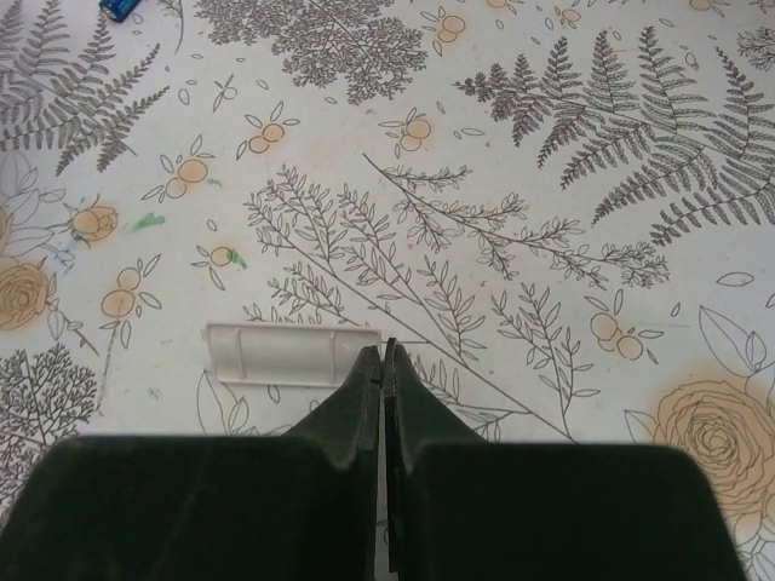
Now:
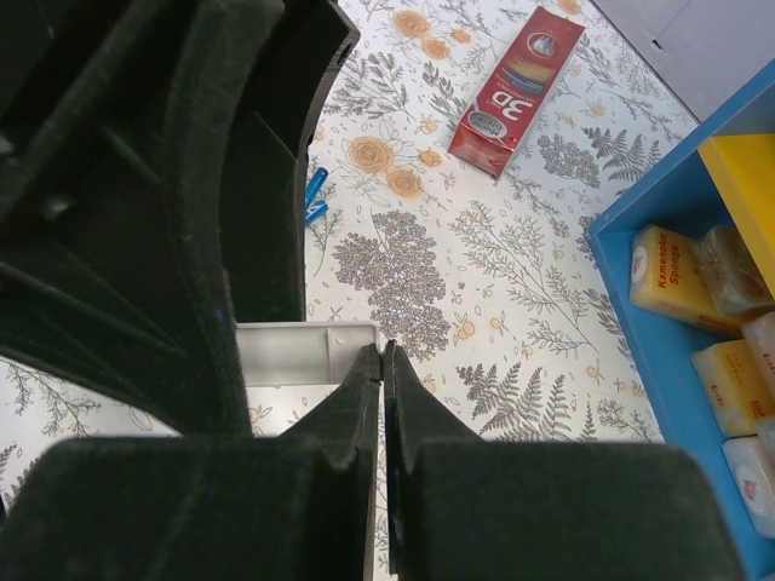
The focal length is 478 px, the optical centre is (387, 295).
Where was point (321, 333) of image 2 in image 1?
moved
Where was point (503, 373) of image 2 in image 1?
[541, 62]
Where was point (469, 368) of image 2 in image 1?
[478, 77]
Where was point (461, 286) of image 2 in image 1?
out of view
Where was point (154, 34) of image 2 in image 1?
moved
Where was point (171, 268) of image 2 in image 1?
out of view
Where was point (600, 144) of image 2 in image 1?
out of view
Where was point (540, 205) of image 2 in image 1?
out of view
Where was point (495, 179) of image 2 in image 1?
out of view
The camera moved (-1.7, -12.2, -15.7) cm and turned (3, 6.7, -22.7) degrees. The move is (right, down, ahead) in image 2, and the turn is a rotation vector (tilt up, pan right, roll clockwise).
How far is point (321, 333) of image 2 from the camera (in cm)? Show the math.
Same point in image 1: it moved, so can't triangulate
Depth by eye ~ 14.8 cm
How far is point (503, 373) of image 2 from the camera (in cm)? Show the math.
Same point in image 1: (541, 62)
Lens distortion: small
Without the rotation = (541, 62) rotated by (-3, -6.7, 22.7) degrees = (548, 162)
Shift in y = 162 - 373 = -211 px
Pixels from centre = 162 - 295 = -133 px
Depth = (focal length * move down - pixels from centre * move ahead) / shift = (478 * (-12.2) - (-133) * (-15.7)) / (-211) = (-5831.6 - 2088.1) / (-211) = -7919.7 / (-211) = 37.5 cm
